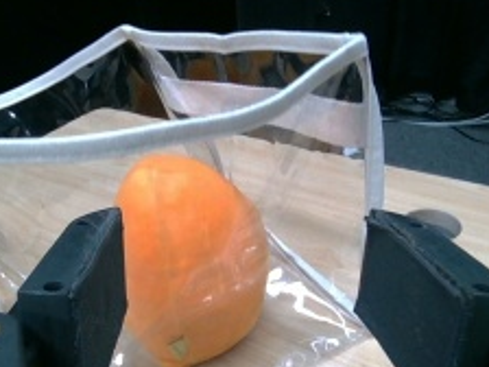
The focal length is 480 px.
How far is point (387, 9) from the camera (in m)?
1.93
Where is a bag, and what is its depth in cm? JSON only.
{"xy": [177, 103], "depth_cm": 35.4}
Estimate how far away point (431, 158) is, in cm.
170.3
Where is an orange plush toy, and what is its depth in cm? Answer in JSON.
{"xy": [197, 247], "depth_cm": 28.0}
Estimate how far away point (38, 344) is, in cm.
7.3
